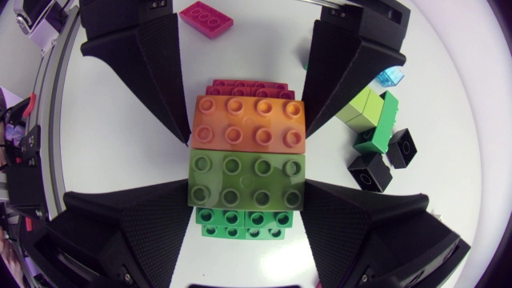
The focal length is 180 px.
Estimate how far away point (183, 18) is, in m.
0.171
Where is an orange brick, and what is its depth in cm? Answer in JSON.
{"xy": [248, 124], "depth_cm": 10.6}
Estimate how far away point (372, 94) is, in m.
0.136
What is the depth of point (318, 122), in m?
0.098
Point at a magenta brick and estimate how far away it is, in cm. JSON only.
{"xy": [200, 15], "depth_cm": 16.8}
